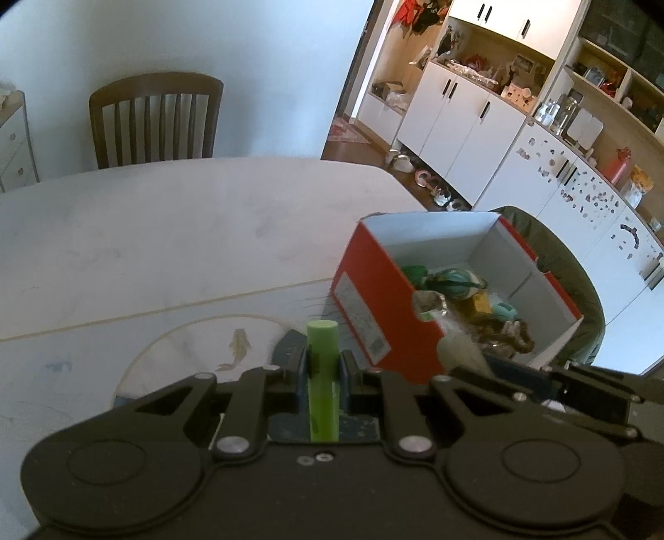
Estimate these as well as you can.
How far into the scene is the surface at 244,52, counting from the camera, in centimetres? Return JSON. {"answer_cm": 85.7}
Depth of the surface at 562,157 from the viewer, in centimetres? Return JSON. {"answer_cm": 132.2}
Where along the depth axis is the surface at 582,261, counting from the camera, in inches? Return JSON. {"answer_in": 53.3}
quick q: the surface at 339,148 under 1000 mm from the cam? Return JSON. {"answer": false}
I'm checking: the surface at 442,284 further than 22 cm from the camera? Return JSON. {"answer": true}
